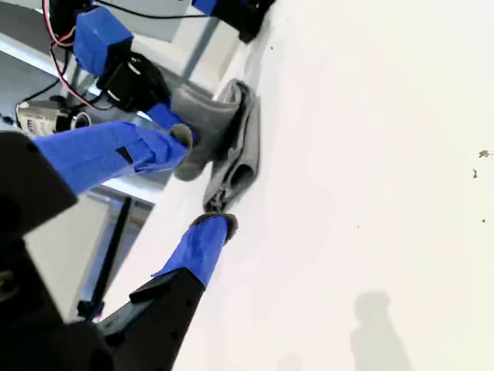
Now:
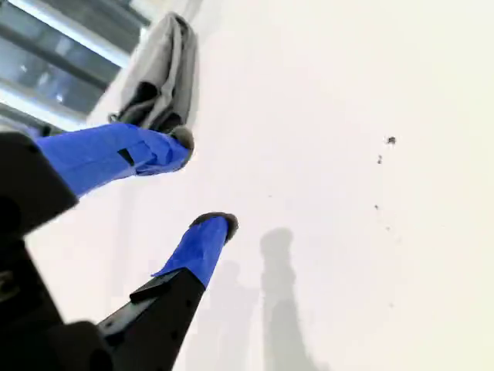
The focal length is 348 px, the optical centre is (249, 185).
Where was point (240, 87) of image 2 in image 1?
[315, 138]
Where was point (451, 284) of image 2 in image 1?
out of view
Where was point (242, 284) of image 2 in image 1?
[346, 324]
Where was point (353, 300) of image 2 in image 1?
[475, 329]
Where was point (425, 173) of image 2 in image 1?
out of view
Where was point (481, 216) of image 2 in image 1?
out of view
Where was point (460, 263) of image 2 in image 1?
out of view
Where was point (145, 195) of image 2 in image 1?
[231, 247]
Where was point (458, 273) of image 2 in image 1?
out of view
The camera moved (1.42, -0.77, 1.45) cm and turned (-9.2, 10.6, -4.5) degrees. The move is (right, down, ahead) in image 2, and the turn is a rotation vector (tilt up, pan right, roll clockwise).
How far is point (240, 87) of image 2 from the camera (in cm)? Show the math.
In image 1: (315, 138)
Lens distortion: small
With the camera's turn undone = (315, 138) rotated by (9.2, -10.6, 4.5) degrees = (257, 84)
Parallax in x = 257 - 240 = 17 px
Pixels from centre = 257 - 249 = 8 px
Depth = (focal length · move right - pixels from centre · move ahead) / parallax = (348 · 1.42 - 8 · 1.45) / 17 = (494.16 - 11.6) / 17 = 482.56 / 17 = 28.4 cm
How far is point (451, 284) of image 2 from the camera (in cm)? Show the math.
In image 1: out of view, so can't triangulate
Depth ≈ 10.9 cm
